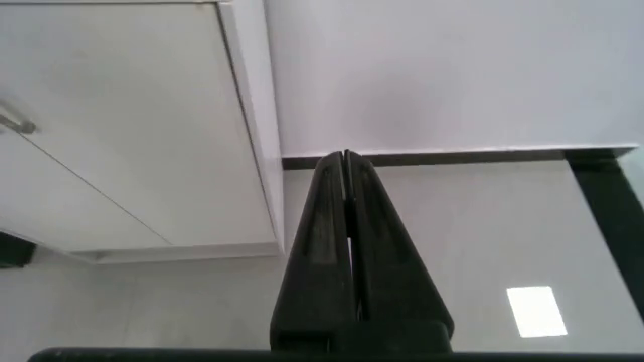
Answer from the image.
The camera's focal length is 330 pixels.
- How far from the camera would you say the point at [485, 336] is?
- 933mm
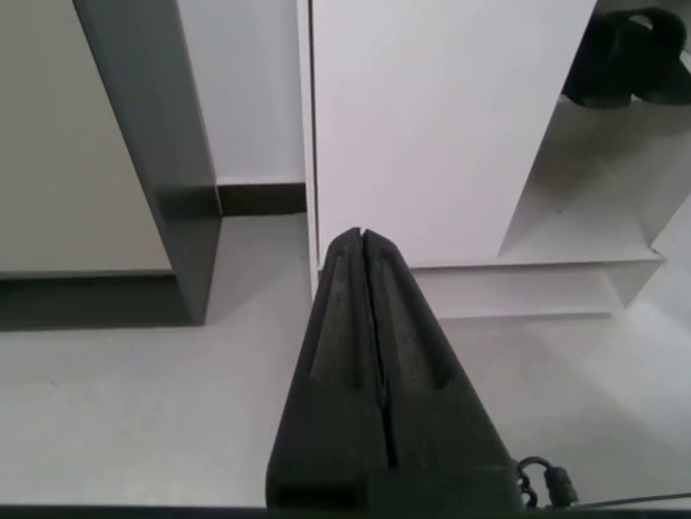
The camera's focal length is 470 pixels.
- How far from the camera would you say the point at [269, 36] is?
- 723mm
